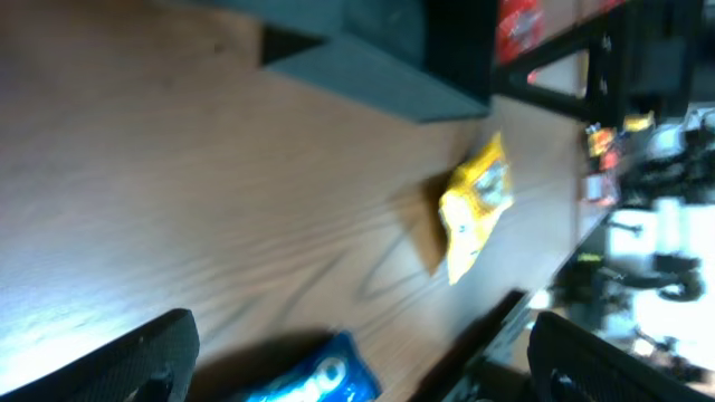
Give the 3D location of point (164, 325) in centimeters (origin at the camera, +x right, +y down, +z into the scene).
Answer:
(-4.6, 2.9, 8.5)

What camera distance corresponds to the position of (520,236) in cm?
61.3

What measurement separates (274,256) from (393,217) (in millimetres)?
137

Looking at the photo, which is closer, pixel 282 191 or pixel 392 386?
pixel 282 191

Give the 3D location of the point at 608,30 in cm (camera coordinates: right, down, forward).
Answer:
(12.7, -8.7, 18.4)

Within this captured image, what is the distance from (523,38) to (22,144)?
0.520 m

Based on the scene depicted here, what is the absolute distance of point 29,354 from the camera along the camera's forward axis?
165 millimetres

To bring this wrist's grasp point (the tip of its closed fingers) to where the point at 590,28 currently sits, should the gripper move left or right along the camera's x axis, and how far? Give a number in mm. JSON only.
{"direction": "right", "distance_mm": 122}

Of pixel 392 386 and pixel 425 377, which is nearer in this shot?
pixel 392 386

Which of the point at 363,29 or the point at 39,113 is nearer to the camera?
the point at 39,113

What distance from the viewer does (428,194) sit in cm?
39.7

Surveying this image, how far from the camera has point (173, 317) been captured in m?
0.089

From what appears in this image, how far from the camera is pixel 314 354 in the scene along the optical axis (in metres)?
0.283

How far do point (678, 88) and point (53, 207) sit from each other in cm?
31.4

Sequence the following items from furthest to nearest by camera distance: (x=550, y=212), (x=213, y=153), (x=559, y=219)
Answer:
(x=559, y=219), (x=550, y=212), (x=213, y=153)

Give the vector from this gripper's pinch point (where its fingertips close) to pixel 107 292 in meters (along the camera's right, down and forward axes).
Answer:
(-0.129, 0.013, 0.091)

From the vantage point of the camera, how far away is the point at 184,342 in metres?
0.093

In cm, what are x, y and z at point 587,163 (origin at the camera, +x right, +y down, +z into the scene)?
(57.3, -9.5, 91.0)

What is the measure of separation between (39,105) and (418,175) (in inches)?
11.81

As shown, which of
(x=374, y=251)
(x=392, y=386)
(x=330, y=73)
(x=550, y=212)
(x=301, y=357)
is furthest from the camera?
(x=550, y=212)

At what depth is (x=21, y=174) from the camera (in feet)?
0.519

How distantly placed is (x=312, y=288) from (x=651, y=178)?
56.36 inches

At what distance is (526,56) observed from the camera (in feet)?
0.694

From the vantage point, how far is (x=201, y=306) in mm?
223

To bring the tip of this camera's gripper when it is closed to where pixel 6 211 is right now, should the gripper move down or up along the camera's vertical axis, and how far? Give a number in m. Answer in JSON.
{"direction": "up", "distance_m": 0.029}

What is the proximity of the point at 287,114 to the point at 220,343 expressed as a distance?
160mm

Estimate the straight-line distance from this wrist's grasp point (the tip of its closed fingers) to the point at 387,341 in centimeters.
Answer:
29.1
